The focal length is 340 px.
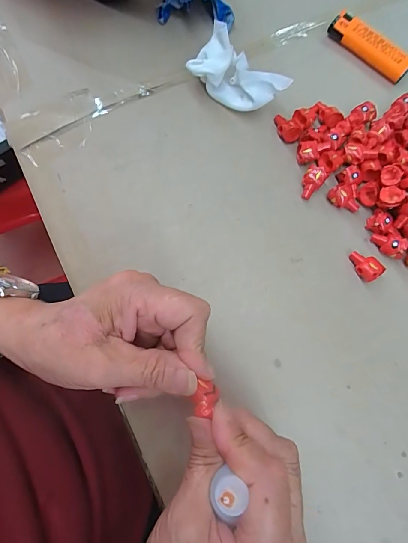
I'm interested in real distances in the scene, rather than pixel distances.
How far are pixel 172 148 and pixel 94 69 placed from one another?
10.7 cm

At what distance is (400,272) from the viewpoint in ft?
0.898

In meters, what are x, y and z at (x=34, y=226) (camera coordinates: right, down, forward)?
(-0.318, -0.084, 0.638)

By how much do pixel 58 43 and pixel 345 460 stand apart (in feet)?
1.398

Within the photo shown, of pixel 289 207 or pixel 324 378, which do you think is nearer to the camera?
pixel 324 378

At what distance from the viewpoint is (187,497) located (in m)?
0.167

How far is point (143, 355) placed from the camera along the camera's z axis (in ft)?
0.609

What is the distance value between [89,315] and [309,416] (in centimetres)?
16.7

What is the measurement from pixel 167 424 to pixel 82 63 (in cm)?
32.1

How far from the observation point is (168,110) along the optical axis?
0.306 m

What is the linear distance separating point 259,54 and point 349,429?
332 millimetres

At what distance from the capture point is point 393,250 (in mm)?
267

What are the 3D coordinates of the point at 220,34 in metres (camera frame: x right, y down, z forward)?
(0.012, -0.183, 0.272)

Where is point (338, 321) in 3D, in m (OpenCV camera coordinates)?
(0.102, 0.039, 0.262)

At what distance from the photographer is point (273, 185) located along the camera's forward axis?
288mm

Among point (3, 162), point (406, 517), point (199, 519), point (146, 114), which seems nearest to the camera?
point (199, 519)

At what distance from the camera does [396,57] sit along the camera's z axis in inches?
12.36

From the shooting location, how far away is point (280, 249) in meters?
0.274

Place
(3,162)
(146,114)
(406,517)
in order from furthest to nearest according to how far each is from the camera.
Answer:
(3,162)
(146,114)
(406,517)

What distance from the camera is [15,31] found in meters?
0.327

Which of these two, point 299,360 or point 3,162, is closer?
point 299,360

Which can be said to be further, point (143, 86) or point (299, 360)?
point (143, 86)

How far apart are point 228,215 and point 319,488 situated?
206 mm
